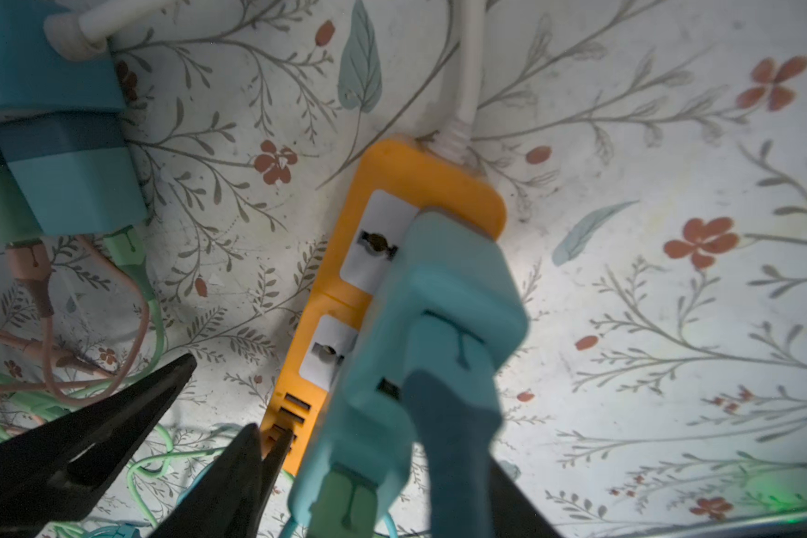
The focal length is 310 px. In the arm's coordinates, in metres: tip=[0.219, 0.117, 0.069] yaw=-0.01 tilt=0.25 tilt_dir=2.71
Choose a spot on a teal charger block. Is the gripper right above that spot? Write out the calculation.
Teal charger block: pixel (1, 77)
Spot straight below the gripper: (391, 329)
Offset right in the picture ≈ -0.115 m
Offset up in the picture ≈ 0.098 m
Picture right, in the arm's axes = (cos(yaw), sin(yaw)) = (cos(-0.01), sin(-0.01)) = (1.000, -0.010)
Picture up, in the arm's axes = (-sin(yaw), cos(yaw)) = (0.010, 1.000)
Move = offset right · picture right + offset up · picture up = -0.115 · (1.000, -0.010) + 0.098 · (0.010, 1.000) = (-0.114, 0.099) m
Target = tip + move = (0.219, 0.117) + (-0.114, 0.099) = (0.105, 0.216) m
Distance to move = √((-0.114)² + 0.099²) = 0.151 m
Lined up (within 0.02 m)? 0.151 ≥ 0.02, so no
